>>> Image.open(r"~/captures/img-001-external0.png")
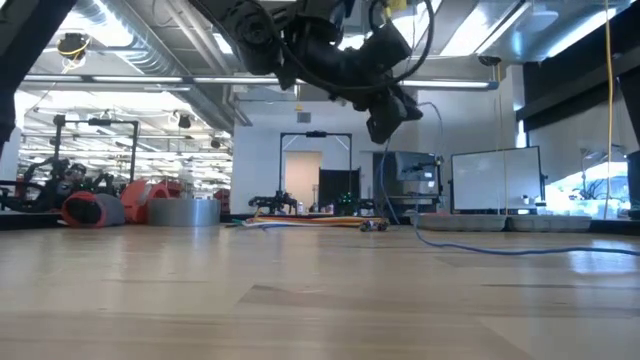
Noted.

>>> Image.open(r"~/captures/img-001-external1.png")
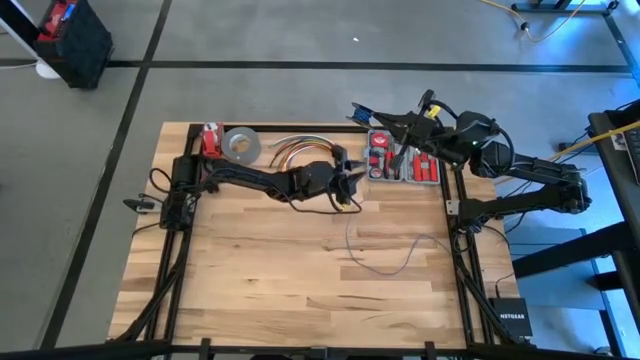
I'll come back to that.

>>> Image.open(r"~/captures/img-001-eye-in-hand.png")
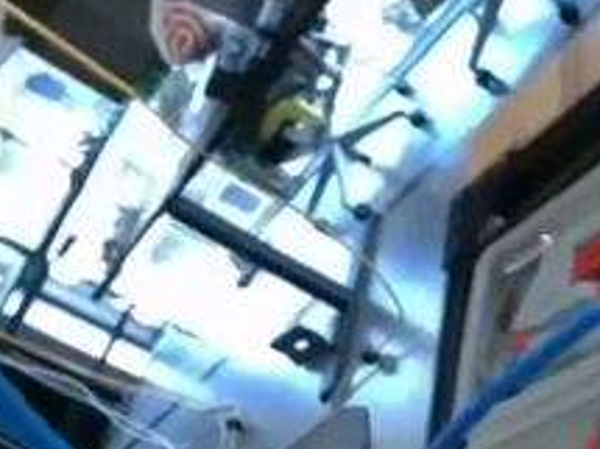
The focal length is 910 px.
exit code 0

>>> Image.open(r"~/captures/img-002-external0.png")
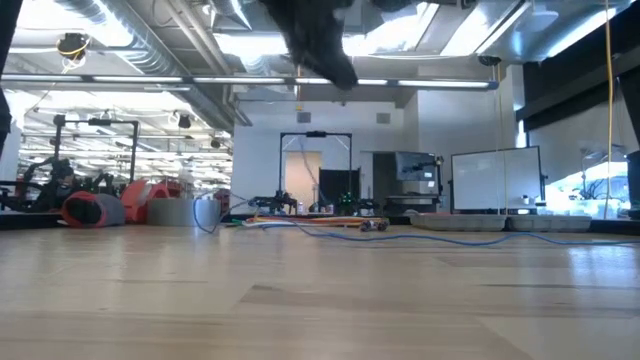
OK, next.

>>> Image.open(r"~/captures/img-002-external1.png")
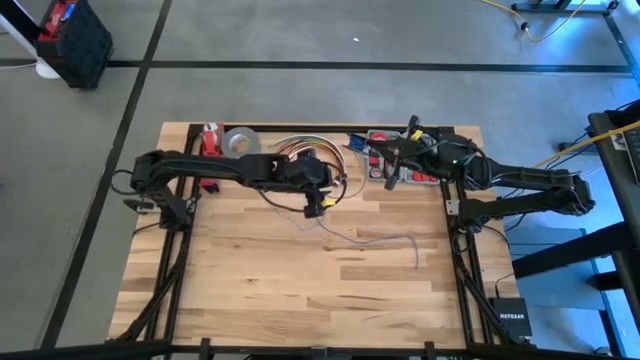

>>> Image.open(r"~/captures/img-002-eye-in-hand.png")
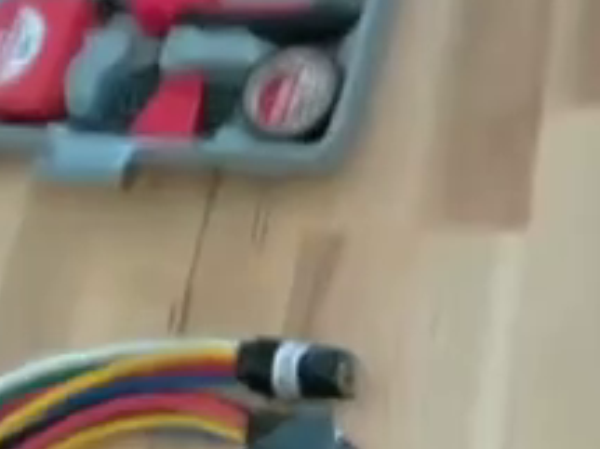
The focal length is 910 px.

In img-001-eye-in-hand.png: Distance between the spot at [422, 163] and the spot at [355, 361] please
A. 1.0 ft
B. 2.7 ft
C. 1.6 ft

B. 2.7 ft

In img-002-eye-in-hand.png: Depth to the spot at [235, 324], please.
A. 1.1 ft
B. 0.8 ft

A. 1.1 ft

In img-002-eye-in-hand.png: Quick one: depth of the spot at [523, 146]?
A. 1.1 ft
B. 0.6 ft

A. 1.1 ft

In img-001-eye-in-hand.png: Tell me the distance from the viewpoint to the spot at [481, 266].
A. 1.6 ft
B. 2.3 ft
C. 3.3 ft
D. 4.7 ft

A. 1.6 ft

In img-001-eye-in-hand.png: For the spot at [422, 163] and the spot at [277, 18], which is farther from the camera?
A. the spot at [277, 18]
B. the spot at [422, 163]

B. the spot at [422, 163]

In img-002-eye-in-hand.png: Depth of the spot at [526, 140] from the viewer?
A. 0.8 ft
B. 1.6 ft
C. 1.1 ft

C. 1.1 ft

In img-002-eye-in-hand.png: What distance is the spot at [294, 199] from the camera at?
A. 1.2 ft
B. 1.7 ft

A. 1.2 ft

